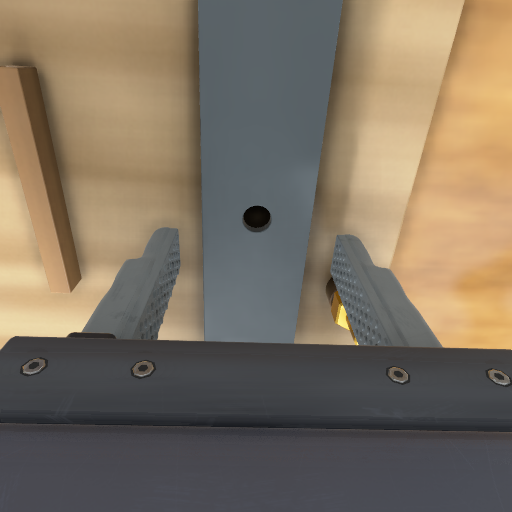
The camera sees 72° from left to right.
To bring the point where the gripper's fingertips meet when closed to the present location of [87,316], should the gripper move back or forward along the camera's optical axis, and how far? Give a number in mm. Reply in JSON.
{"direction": "forward", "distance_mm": 38}

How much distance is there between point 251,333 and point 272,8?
14.5 centimetres

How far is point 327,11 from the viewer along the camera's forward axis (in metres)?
0.122

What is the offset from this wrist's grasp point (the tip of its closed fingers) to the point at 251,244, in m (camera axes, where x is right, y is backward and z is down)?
(-0.003, -0.001, -0.003)

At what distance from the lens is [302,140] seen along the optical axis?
0.143 meters

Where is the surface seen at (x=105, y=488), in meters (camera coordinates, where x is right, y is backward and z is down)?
(-0.021, -0.049, 0.032)

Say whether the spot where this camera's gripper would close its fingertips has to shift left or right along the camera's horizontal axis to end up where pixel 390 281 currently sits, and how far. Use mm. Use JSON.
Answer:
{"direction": "right", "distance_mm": 47}

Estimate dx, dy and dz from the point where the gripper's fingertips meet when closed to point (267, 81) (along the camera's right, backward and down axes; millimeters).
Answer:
(4, 32, -62)

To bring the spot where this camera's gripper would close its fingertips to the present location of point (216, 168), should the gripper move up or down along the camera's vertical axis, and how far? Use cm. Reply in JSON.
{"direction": "up", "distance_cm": 3.4}

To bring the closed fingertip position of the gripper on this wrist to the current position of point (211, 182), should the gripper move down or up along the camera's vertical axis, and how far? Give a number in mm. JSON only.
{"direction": "up", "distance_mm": 29}

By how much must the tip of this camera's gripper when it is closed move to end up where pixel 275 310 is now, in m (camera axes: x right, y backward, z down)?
(0.010, -0.020, 0.031)

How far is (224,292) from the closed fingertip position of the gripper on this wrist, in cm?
3.0

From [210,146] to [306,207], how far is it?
0.159 ft

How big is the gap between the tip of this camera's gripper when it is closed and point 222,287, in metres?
0.028

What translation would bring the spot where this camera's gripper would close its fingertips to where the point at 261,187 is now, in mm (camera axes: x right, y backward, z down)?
(2, 12, -27)

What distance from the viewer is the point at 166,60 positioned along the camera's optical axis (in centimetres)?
14.1

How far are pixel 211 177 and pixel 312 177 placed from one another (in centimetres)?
4.3

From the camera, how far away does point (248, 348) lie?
2.97 inches

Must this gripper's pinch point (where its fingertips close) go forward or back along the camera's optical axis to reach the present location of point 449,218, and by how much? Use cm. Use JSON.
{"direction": "forward", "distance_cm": 2.3}

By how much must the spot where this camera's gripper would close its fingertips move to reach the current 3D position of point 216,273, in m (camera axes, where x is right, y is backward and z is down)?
(-0.020, -0.008, 0.011)
